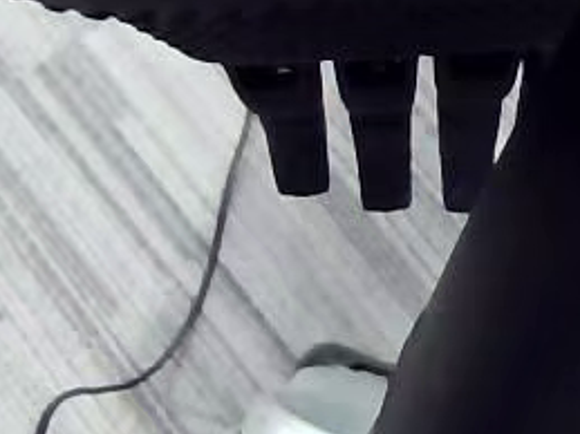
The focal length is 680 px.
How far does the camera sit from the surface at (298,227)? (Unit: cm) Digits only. 68.5
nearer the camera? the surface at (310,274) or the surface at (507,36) surface at (507,36)
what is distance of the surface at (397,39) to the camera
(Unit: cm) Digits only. 9.0
